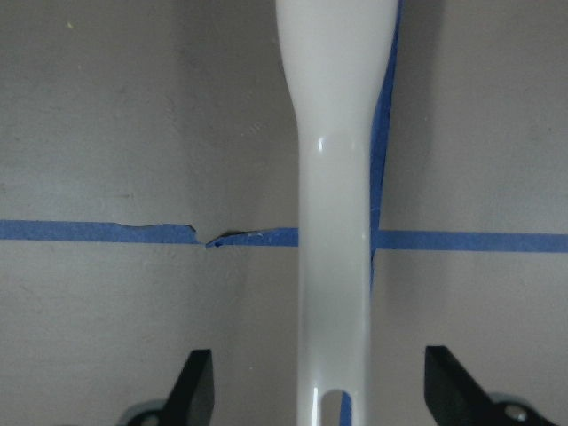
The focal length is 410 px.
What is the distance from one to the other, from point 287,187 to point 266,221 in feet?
0.063

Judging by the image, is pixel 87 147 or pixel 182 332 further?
pixel 182 332

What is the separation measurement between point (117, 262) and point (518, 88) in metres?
0.203

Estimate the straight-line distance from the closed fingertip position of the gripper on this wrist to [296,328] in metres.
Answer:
0.057

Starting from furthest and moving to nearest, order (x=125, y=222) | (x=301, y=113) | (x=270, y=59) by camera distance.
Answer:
1. (x=125, y=222)
2. (x=270, y=59)
3. (x=301, y=113)

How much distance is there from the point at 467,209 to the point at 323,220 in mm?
100

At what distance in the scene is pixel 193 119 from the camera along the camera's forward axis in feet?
0.601

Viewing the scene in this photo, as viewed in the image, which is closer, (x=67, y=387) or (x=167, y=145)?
(x=167, y=145)

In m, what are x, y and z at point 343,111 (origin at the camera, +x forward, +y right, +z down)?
(0.130, 0.019, -0.033)

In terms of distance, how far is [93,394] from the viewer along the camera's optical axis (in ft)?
0.744

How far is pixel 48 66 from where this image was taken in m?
0.175

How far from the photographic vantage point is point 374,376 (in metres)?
0.227

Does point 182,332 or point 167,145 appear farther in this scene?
point 182,332

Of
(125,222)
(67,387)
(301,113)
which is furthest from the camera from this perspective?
(67,387)

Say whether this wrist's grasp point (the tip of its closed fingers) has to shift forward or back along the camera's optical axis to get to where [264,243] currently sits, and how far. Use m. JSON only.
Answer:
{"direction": "forward", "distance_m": 0.041}

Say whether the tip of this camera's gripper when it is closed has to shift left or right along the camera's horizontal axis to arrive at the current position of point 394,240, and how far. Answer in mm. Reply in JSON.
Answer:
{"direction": "right", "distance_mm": 41}

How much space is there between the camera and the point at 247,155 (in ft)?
0.618

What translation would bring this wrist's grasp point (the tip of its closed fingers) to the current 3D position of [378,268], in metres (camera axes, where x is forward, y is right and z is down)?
(0.046, 0.035, -0.031)

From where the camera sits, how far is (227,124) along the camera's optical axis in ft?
0.604

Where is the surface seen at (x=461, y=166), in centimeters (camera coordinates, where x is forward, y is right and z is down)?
(19.2, 8.2, -2.2)

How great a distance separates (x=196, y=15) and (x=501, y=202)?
0.534ft

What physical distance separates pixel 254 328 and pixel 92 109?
131mm

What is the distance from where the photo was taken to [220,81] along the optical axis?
0.586ft

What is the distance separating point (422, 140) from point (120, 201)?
0.468ft

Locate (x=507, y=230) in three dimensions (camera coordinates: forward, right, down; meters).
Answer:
(0.202, 0.109, 0.008)

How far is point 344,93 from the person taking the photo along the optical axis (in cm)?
12.9

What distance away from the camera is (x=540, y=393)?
23.2cm
